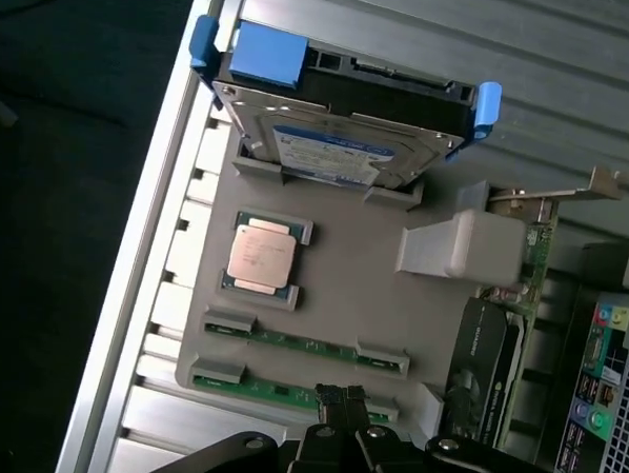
- From this vantage point, how far off is the graphics card seen at column 480, row 363?
- Its depth is about 24.4 cm.
- Guess how far the grey holder seen at column 352, row 291 is from the lens.
- 30.2 cm.
- Camera-to-silver hard drive seen at column 338, row 142 range?
- Maybe 19.6 cm.
- Is it the case that the point at column 62, row 250 is closer to the camera than the loose CPU seen at column 262, row 257?
- No.
- Not the pixel distance, the real one: how far is the loose CPU seen at column 262, row 257 from the grey holder seen at column 352, row 291?
- Looks like 7.0 cm.
